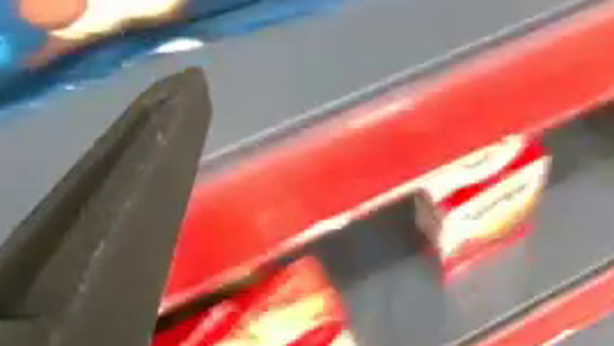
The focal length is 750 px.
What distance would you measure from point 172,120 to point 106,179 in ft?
0.05

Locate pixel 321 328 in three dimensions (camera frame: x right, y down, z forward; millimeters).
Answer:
(15, 120, 599)

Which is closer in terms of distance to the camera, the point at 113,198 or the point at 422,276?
the point at 113,198

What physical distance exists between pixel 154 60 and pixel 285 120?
0.07 m

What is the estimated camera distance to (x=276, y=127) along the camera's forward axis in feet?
1.00

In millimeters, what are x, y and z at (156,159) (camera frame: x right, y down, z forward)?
(-20, -2, 107)

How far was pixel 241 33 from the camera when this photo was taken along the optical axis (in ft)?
1.09

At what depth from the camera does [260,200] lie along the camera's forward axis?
0.31 m

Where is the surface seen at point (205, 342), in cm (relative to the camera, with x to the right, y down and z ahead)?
(-7.1, 12.5, 59.2)

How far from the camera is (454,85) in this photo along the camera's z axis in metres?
0.31

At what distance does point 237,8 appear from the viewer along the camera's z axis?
0.33 metres

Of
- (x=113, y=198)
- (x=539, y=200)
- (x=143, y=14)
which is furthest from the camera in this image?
(x=539, y=200)

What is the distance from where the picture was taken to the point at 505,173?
610 mm

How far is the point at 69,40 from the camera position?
0.29 metres

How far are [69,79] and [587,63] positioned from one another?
0.732 ft

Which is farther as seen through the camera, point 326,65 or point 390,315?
point 390,315

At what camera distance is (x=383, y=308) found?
69.9 centimetres

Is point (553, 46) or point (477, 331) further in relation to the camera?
point (477, 331)

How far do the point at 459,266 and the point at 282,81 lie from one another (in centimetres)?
43.0

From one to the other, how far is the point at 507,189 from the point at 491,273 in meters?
0.12

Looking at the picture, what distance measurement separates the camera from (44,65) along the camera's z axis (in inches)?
11.94

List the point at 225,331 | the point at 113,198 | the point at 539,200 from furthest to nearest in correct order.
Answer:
the point at 539,200, the point at 225,331, the point at 113,198

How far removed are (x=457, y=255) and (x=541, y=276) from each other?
0.10 metres
